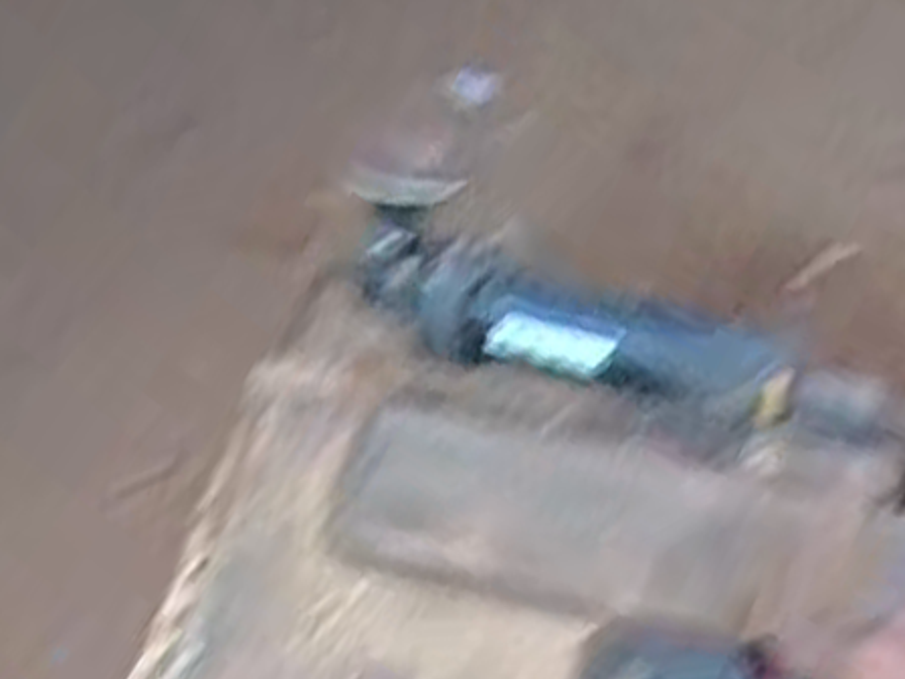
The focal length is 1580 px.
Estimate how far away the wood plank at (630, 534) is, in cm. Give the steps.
Endpoints: (341, 477), (856, 577)
Physical size ≈ 27.6 cm
Size in the image = √((856 - 341)² + (577 - 477)²) = 525 px
Depth = focal length · physical size / size in the image = 1580 · 27.6 / 525 = 83.1 cm
